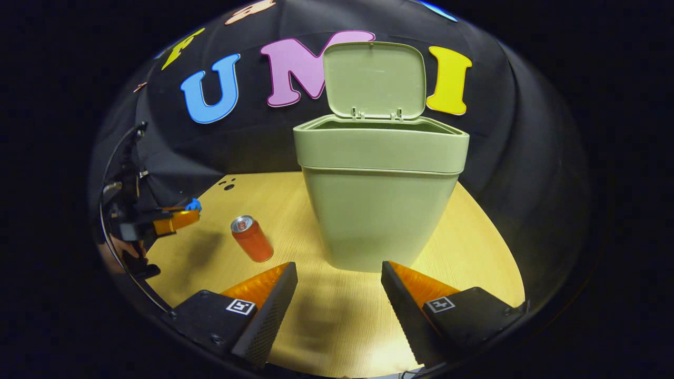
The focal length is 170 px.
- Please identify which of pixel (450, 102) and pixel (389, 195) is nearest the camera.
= pixel (389, 195)
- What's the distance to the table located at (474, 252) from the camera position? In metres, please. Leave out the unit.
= 0.285
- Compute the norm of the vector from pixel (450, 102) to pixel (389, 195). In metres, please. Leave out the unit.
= 0.498
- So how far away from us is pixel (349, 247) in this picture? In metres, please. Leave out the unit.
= 0.259
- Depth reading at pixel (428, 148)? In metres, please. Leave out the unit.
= 0.137
